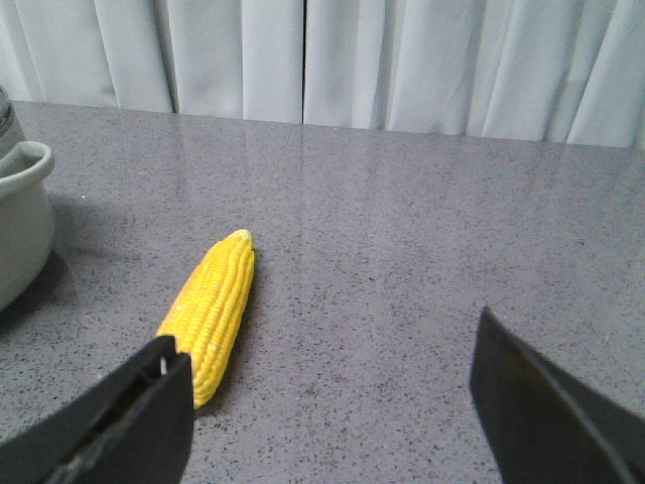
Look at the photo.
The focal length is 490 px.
How far does the camera sit from point x=608, y=382?
1. 0.771 m 2. 0.166 m 3. 1.659 m 4. 0.358 m
4
Give me the range from the camera to point x=456, y=330.
1. 0.397 m 2. 0.209 m 3. 0.110 m
1
If I'm looking through this camera, how far away is point x=434, y=143?
1. 0.173 m 2. 0.352 m 3. 0.714 m
3
